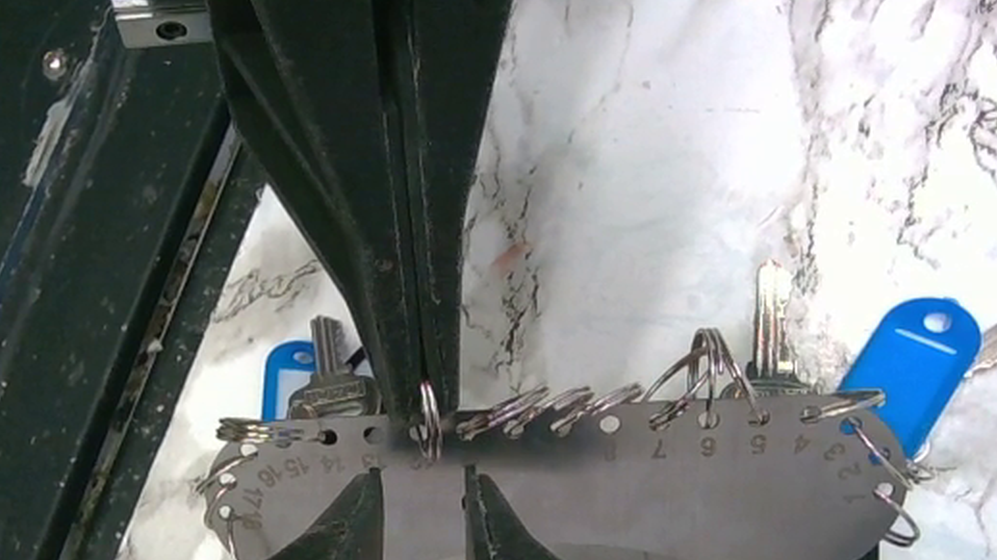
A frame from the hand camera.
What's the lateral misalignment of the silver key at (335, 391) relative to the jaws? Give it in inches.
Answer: Left: 0.8 inches
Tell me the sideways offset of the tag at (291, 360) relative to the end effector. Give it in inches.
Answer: Left: 1.6 inches
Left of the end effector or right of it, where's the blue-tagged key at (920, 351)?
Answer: Right
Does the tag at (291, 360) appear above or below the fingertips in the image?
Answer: Above
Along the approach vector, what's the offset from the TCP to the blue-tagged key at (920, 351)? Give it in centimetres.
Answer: About 4.2 centimetres
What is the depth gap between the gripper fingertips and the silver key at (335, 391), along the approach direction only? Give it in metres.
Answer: About 0.034 metres
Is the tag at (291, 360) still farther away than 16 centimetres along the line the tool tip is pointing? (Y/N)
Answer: N
